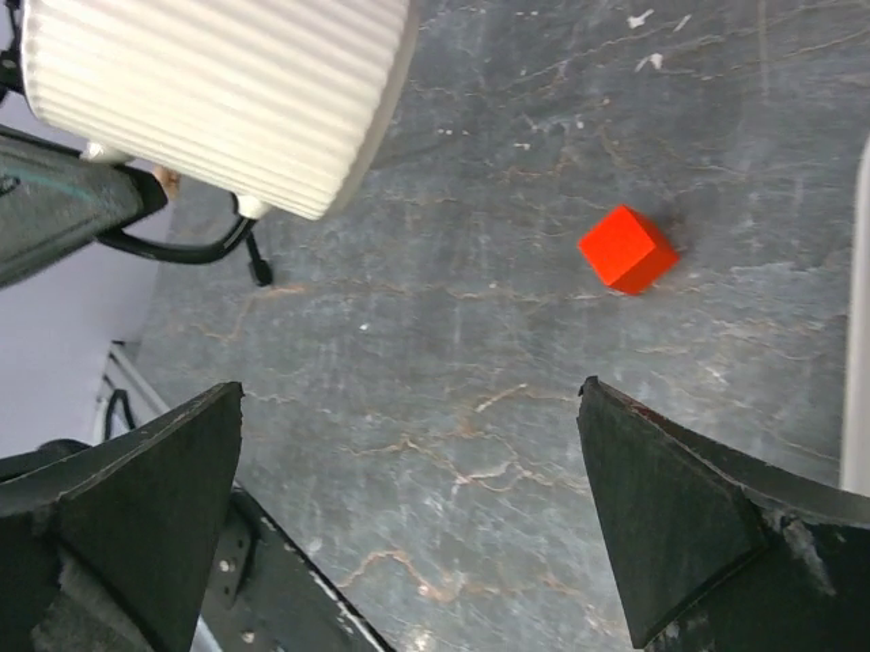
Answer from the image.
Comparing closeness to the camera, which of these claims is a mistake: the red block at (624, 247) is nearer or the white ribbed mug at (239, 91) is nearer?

the red block is nearer

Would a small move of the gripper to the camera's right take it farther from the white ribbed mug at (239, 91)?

yes

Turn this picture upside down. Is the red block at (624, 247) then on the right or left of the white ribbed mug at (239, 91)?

left

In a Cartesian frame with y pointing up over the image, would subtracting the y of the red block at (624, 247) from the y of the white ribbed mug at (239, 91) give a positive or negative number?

positive

